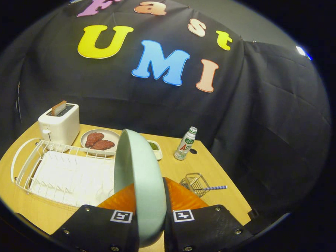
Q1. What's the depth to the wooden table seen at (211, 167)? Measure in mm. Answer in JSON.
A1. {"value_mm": 611}

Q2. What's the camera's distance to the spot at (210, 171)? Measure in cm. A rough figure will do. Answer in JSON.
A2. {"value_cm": 58}

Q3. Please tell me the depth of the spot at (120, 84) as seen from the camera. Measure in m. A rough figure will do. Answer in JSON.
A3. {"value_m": 0.65}

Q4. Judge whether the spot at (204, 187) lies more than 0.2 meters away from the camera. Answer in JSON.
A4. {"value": true}

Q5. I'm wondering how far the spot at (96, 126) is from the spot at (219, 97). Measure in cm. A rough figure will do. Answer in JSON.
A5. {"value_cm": 98}

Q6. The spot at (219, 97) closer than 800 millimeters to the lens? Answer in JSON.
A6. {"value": false}

